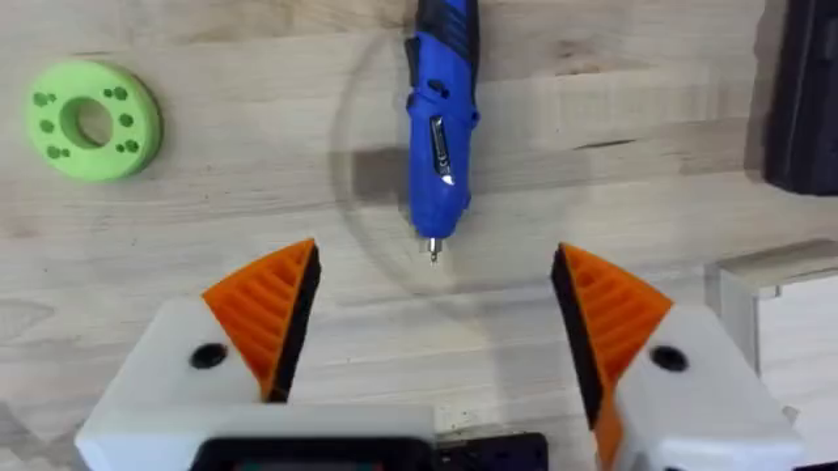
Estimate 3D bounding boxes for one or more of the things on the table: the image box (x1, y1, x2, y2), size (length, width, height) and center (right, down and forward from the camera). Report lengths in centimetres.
green plastic ring: [27, 61, 161, 181]; [9.0, 8.2, 2.2]; [-24.1, -8.6, 36.3] cm

